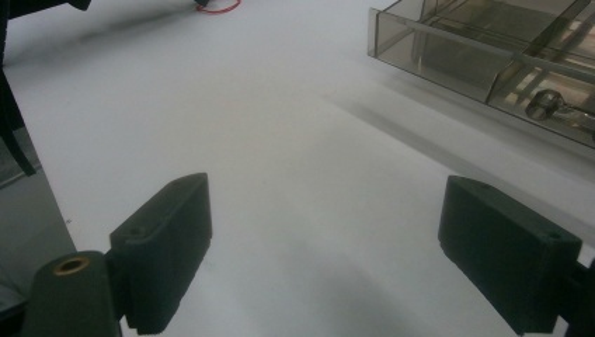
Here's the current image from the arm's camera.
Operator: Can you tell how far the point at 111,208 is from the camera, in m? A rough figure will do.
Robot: Roughly 0.19 m.
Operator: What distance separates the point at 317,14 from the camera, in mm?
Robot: Roughly 324 mm.
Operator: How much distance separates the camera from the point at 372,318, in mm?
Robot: Roughly 136 mm.
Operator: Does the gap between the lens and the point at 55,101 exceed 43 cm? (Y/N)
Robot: N.
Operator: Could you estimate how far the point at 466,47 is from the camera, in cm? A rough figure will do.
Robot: Roughly 15 cm.
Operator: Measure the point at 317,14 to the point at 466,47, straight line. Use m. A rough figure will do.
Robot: Roughly 0.21 m.
